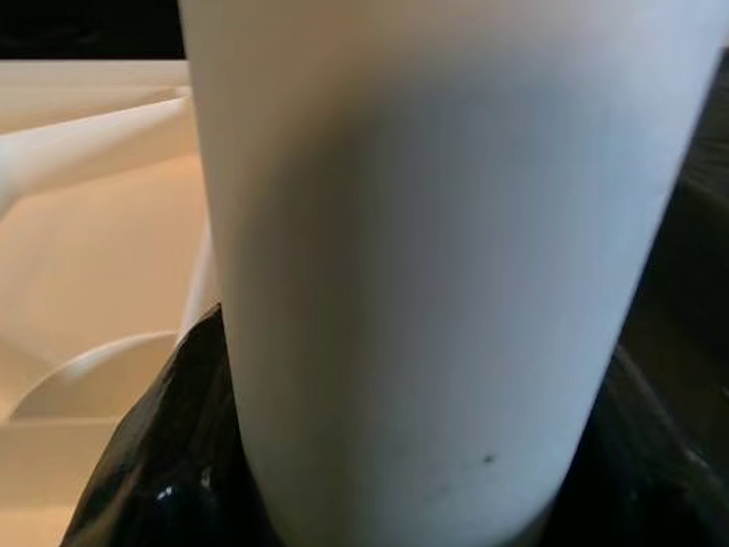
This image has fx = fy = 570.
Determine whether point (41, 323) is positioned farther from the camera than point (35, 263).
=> no
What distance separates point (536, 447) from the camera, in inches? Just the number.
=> 2.2
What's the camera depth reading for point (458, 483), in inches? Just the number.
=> 2.1
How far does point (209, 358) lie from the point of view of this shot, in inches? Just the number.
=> 2.6
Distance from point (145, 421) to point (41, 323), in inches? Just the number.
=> 5.7
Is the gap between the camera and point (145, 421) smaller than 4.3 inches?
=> yes
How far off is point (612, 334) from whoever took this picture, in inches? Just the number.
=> 2.2
